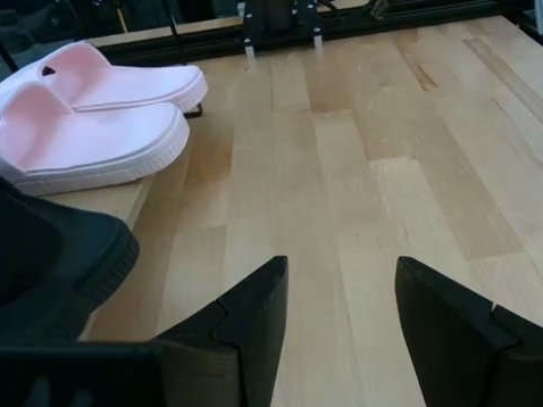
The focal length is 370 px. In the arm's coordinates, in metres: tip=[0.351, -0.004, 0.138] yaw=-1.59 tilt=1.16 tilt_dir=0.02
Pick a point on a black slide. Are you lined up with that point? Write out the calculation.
Black slide: at (22, 267)
Spot straight below the gripper: below the picture
Error right in the picture ≈ -0.136 m
Error up in the picture ≈ 0.028 m
Picture right, in the arm's axes = (cos(yaw), sin(yaw)) = (cos(-1.59), sin(-1.59)) = (-0.019, -1.000)
Picture up, in the arm's axes = (-sin(yaw), cos(yaw)) = (1.000, -0.019)
Move = error right · picture right + error up · picture up = -0.136 · (-0.019, -1.000) + 0.028 · (1.000, -0.019) = (0.031, 0.135) m
Target = tip + move = (0.351, -0.004) + (0.031, 0.135) = (0.382, 0.131) m
Distance to move = √(0.031² + 0.135²) = 0.139 m
Lined up (within 0.02 m)? 0.139 ≥ 0.02, so no
